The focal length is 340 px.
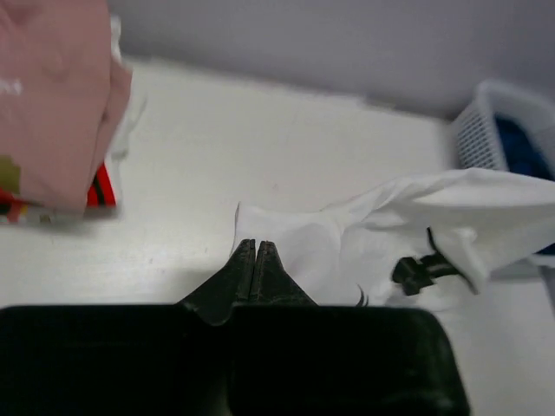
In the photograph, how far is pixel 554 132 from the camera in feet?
2.367

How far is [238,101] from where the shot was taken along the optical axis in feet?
1.724

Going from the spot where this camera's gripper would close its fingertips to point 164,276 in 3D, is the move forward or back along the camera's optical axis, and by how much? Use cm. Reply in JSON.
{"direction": "forward", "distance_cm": 25.8}

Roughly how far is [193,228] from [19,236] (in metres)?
0.187

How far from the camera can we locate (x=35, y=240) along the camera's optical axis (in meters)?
0.366

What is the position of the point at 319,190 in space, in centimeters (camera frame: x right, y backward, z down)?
(7.7, -53.8, -3.3)

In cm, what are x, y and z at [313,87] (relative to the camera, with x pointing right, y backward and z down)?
(7.6, -60.7, -22.0)

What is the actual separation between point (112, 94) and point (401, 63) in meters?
0.453

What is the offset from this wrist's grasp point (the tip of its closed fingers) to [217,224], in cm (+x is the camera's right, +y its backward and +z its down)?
(-6.6, -30.4, 0.0)

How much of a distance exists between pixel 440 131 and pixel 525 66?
6.83 inches

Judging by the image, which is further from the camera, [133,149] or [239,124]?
[239,124]

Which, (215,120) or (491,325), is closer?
(215,120)

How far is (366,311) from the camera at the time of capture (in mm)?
34

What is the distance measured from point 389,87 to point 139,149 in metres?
0.458

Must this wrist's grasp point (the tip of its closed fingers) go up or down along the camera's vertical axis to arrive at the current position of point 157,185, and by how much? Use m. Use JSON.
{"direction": "up", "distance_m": 0.050}

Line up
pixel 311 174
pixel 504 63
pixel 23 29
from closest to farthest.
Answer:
pixel 23 29 → pixel 311 174 → pixel 504 63

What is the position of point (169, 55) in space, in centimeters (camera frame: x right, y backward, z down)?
(-15.0, -50.1, -23.0)

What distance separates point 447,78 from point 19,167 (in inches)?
26.19

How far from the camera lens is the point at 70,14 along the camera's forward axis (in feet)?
1.193

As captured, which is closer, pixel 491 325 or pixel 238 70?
pixel 238 70

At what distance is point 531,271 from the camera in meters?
0.693

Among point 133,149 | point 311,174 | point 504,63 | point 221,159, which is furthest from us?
point 504,63

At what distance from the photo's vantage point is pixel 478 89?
634 mm

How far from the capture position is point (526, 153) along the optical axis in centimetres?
70.7

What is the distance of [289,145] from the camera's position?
1.773 feet

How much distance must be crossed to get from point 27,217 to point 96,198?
0.269ft

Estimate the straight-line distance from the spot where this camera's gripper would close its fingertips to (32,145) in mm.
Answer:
275
